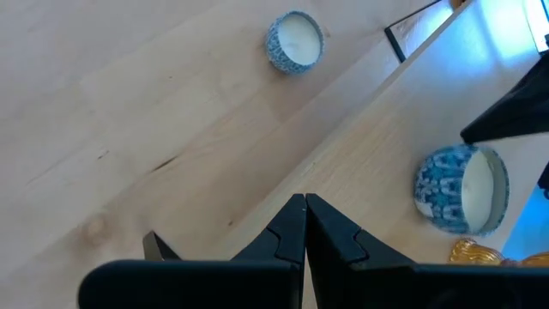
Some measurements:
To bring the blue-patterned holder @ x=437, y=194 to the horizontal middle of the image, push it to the left.
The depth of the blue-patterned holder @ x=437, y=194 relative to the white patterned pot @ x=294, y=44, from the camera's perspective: closer.
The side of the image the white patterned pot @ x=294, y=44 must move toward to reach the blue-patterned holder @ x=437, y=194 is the right.
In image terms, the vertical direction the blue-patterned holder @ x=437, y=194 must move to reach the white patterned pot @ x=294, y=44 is up.
